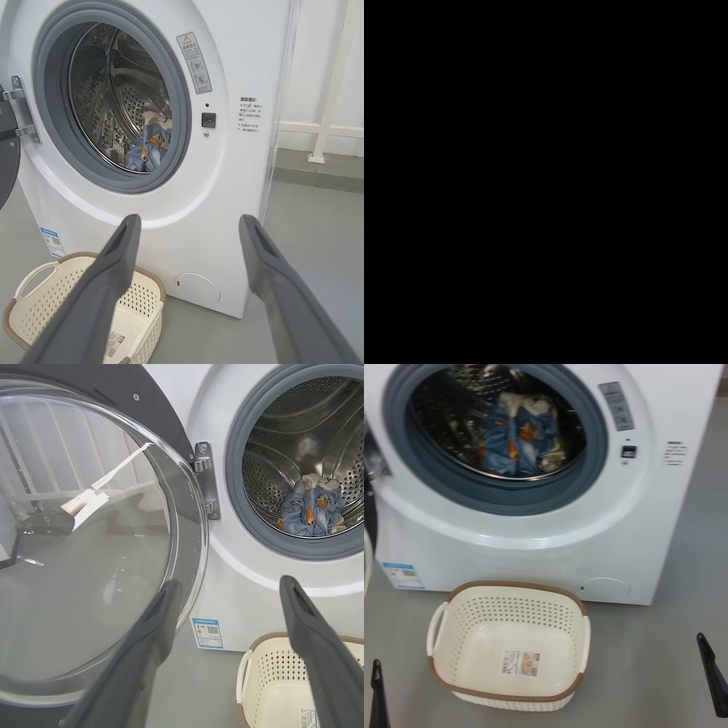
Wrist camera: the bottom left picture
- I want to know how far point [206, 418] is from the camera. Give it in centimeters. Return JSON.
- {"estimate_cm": 36.4}
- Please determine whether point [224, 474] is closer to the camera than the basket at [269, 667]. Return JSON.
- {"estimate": true}
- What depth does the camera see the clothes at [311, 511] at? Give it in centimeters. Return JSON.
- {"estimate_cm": 48.8}
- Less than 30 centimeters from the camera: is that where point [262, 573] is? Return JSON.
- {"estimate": false}
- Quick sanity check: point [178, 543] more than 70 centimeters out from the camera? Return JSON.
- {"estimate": false}
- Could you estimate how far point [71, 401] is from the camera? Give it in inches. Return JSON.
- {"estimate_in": 8.6}
